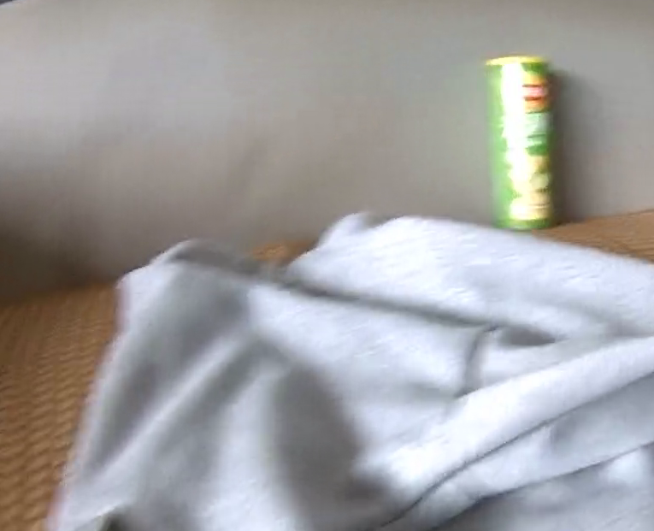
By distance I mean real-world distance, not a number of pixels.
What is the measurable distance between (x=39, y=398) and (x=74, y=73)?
384 mm

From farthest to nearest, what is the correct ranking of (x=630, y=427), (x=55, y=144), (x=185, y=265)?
(x=55, y=144)
(x=185, y=265)
(x=630, y=427)

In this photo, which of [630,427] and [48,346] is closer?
[630,427]

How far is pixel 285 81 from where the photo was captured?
27.62 inches

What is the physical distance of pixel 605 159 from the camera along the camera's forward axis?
0.795 m

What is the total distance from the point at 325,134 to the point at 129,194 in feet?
0.747

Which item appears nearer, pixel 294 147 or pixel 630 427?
pixel 630 427

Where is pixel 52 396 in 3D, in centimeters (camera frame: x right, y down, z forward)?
(-20.7, 8.5, 43.9)

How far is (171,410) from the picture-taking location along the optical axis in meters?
0.376

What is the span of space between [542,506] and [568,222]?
0.576m

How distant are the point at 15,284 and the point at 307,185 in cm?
35.8

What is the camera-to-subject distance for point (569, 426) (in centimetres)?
30.4

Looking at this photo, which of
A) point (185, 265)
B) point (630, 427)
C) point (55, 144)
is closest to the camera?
point (630, 427)

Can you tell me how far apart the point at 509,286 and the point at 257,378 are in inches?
8.40

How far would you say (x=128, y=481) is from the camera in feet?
1.009

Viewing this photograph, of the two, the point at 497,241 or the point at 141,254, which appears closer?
the point at 497,241

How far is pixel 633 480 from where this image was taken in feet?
1.002

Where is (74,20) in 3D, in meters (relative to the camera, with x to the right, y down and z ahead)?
(-0.290, -0.283, 0.644)

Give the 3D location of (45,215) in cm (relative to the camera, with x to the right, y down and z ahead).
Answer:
(-32.2, -7.0, 68.2)

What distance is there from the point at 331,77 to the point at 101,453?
50.4 centimetres

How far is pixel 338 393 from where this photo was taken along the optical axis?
380mm

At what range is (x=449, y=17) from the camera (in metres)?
0.717

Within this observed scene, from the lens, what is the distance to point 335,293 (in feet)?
1.760
